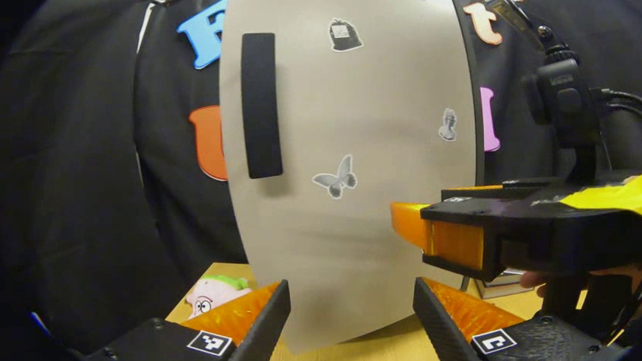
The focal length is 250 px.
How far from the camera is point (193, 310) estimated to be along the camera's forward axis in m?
0.48

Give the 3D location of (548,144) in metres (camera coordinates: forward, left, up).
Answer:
(0.760, -1.019, 0.184)

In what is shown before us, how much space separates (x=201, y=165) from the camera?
2.576ft

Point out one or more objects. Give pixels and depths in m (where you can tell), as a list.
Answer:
- white cabinet door (359,149)
- pink plush toy (215,293): 0.528 m
- black vertical handle (261,105)

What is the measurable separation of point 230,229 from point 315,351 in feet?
1.82

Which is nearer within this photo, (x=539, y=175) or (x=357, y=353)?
(x=357, y=353)

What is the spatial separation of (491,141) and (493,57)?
41.0 centimetres

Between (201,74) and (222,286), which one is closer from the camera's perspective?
(222,286)

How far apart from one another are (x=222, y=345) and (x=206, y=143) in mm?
803

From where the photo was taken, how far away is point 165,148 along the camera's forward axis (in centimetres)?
77.8

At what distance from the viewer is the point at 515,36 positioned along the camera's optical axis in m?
0.67

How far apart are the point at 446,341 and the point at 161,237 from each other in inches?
39.82

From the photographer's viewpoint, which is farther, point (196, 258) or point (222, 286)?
point (196, 258)

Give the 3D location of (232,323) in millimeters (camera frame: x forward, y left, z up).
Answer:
(103, 48, -82)

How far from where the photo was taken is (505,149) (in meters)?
0.78

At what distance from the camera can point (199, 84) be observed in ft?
2.43

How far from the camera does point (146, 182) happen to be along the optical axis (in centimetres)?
77.7

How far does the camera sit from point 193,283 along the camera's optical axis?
35.34 inches
